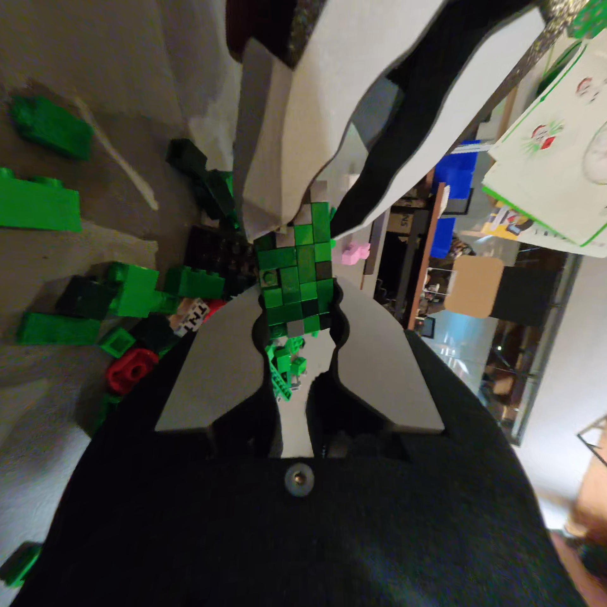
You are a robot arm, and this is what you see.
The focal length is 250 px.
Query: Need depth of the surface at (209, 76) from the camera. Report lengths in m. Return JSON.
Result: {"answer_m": 0.097}
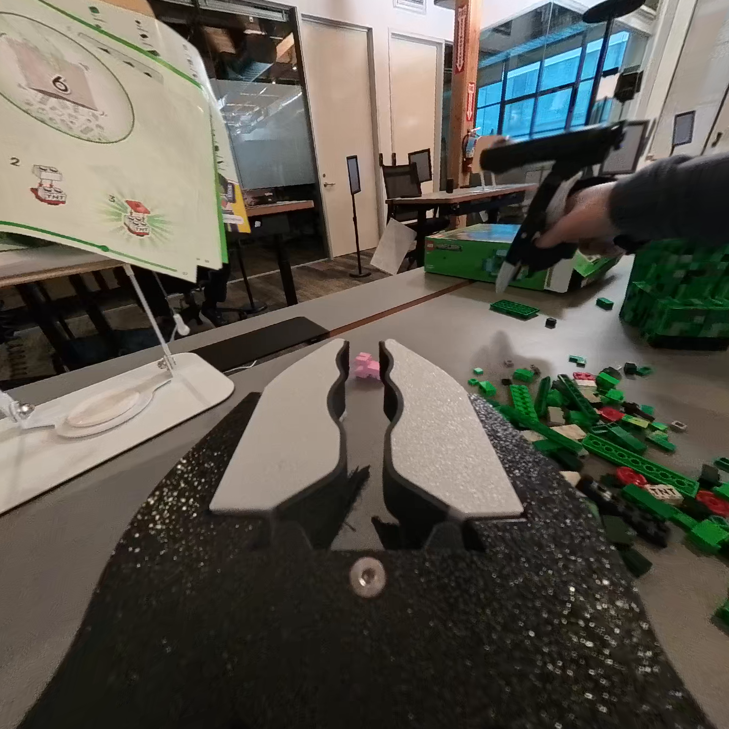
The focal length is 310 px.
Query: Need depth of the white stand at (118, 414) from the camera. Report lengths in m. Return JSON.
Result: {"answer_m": 0.312}
